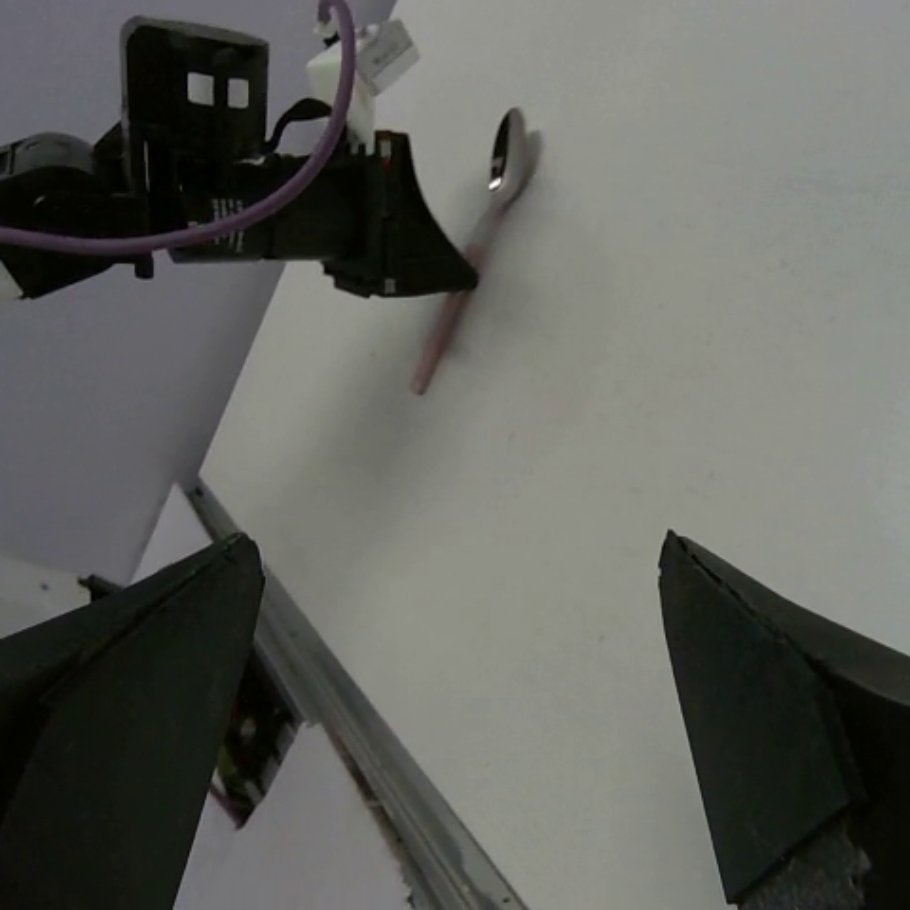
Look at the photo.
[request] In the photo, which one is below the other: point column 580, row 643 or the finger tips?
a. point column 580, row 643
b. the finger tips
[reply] a. point column 580, row 643
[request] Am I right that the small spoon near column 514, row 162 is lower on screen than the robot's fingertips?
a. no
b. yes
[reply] a. no
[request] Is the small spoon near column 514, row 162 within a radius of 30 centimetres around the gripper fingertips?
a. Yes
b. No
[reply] b. No
